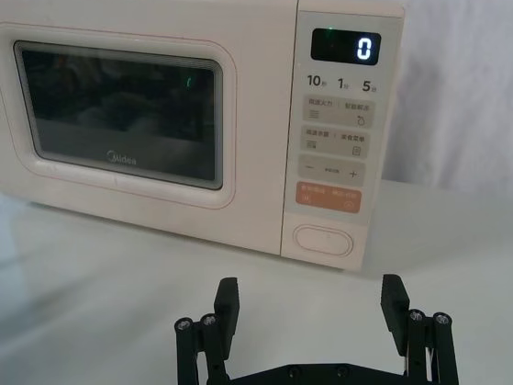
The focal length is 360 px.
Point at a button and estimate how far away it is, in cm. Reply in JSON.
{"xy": [317, 238], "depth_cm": 34.8}
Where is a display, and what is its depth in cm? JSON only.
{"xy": [333, 45], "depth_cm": 28.1}
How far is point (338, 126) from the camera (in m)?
0.304
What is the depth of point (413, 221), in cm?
47.3
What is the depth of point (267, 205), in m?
0.348
